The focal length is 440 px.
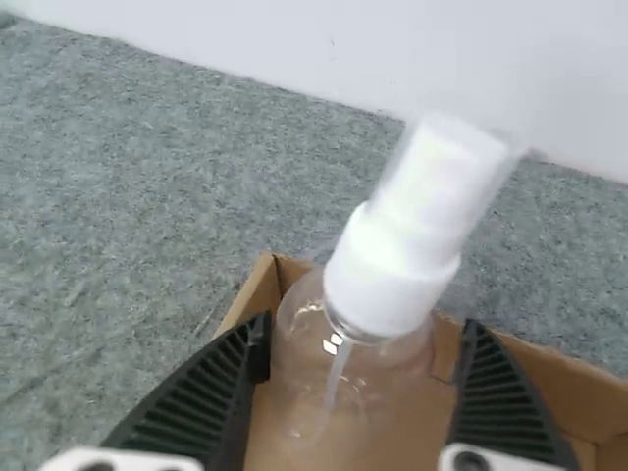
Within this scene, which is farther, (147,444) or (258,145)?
(258,145)

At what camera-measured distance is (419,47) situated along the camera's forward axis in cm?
38.5

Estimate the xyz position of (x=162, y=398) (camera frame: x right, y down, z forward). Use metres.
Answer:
(-0.033, 0.033, 0.091)

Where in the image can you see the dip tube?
(334,378)

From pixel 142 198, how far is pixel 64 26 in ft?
0.871

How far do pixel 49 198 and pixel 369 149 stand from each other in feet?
0.882

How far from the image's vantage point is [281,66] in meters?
0.438

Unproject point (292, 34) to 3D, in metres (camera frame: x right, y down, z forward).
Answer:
(-0.028, -0.186, 0.410)

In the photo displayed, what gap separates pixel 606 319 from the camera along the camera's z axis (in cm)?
31.8

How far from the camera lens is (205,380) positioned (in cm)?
10.0

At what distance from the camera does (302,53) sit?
42.1 cm

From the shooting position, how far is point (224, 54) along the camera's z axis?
445 mm

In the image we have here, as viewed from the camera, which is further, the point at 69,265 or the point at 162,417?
the point at 69,265

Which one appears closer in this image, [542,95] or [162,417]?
[162,417]

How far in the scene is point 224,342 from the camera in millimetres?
114

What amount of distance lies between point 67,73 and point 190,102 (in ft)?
0.428

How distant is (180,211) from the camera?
1.150ft

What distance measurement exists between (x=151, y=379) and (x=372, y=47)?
322mm
